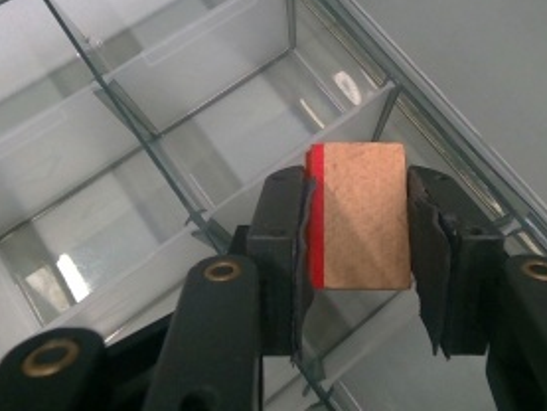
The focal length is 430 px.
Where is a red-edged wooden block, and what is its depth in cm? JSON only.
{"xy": [358, 216], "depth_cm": 8.6}
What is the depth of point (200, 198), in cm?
14.8
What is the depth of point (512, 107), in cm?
15.7
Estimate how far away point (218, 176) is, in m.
0.15
